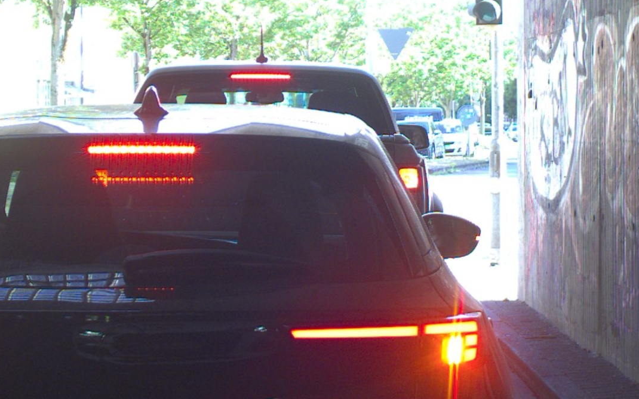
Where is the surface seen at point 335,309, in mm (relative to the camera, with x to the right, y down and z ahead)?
(36, 235, 4430)

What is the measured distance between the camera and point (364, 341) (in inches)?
171

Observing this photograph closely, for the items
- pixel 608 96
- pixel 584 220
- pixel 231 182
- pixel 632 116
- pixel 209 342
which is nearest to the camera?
pixel 209 342

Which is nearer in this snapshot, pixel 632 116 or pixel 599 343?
pixel 632 116

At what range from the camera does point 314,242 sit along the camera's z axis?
452 centimetres

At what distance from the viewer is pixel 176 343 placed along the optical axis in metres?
4.32

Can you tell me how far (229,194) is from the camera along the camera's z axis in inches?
187

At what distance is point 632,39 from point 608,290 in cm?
175

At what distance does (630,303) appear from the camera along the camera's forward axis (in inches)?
455

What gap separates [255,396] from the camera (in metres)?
4.32

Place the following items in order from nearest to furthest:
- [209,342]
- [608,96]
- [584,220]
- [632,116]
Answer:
1. [209,342]
2. [632,116]
3. [608,96]
4. [584,220]

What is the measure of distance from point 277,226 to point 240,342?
504mm

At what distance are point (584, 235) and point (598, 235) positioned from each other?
1.85 ft

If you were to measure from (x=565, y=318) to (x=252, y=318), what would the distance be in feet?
32.8

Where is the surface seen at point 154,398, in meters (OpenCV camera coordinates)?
(-0.34, 0.41, 4.27)

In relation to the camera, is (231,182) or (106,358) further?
(231,182)

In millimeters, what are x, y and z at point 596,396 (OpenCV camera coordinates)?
(1431, 1015, 10591)

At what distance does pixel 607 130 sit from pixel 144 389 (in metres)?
8.30

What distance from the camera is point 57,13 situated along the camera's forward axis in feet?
223

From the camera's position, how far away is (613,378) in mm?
11078

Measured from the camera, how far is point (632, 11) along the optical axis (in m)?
11.3

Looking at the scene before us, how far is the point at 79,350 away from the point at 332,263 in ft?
2.19
